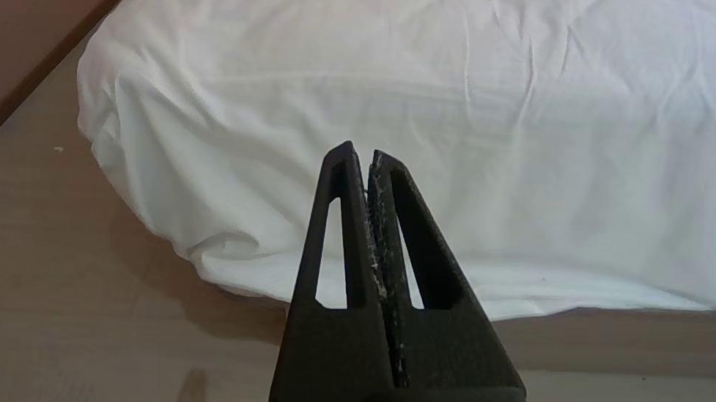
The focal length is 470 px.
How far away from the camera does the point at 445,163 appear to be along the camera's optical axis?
1.387 feet

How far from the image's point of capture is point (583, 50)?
1.295 feet

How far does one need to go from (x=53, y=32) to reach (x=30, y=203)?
2.264ft

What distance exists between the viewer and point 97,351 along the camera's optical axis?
2.559 feet

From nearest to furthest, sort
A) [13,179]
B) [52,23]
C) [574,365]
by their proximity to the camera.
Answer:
[574,365], [13,179], [52,23]

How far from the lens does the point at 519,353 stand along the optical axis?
2.520 ft

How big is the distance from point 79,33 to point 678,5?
5.537ft

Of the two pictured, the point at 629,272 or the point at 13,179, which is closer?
the point at 629,272

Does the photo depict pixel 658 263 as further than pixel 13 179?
No

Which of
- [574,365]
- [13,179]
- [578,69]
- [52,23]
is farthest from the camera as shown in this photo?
[52,23]

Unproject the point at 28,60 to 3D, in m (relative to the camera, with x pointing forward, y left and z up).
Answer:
(1.289, 0.945, 0.402)

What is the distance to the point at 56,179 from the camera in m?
1.049

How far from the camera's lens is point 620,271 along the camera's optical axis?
499 mm

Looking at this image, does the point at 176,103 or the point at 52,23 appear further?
the point at 52,23

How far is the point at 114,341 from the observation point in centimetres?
79.1

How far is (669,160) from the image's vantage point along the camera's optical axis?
41.2cm

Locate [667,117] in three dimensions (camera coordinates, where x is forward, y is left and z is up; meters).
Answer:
(0.390, -0.247, 0.067)

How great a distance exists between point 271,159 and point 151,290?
56.9 cm

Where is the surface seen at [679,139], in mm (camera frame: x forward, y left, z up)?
(400, -262, 51)

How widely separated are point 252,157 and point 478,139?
0.650ft

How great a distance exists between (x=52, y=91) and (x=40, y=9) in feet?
0.889

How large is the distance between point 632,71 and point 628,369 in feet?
1.882

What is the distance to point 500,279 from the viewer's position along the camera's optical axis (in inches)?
20.06
